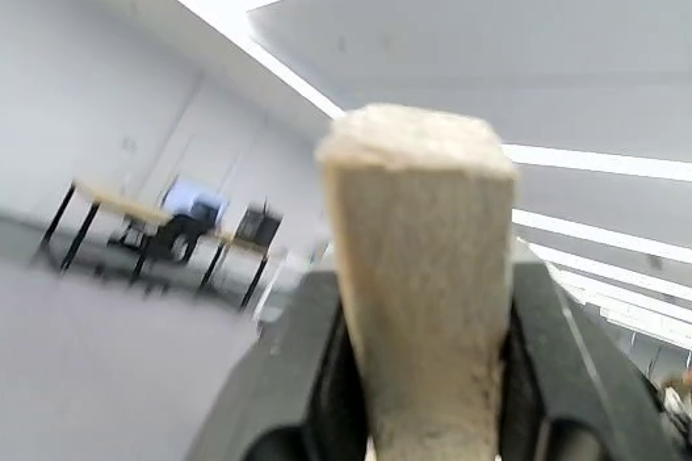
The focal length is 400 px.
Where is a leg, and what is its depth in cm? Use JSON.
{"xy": [418, 197], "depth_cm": 5.5}
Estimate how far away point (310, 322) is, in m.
0.062
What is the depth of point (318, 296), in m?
0.066
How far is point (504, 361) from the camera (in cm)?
6.4
